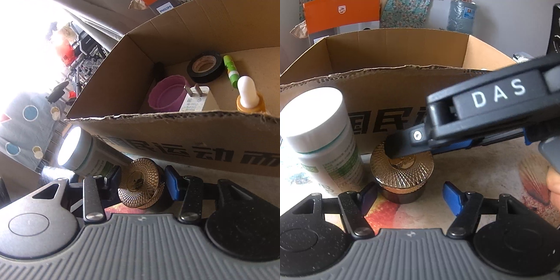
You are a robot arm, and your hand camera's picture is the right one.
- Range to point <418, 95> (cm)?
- Close to 14.6 cm.
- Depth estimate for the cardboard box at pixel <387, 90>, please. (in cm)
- Its depth is about 13.3 cm.
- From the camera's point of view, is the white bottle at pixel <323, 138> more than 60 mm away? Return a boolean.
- True
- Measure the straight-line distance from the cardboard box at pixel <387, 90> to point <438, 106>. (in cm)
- approx 8.5 cm
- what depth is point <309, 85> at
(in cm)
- Depth: 10.5 cm.
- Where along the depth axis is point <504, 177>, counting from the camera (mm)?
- Close to 199 mm.
